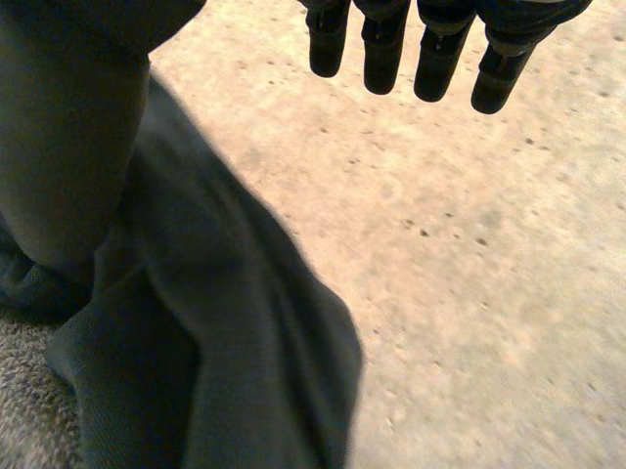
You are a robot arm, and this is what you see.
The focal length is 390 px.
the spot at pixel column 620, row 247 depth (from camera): 19in
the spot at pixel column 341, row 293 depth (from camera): 20in
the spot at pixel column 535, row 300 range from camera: 19in
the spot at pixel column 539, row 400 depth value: 19in
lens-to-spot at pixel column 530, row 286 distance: 19in
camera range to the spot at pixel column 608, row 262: 19in
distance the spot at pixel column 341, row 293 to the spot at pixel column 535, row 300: 10in
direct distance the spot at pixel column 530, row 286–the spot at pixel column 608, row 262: 4in
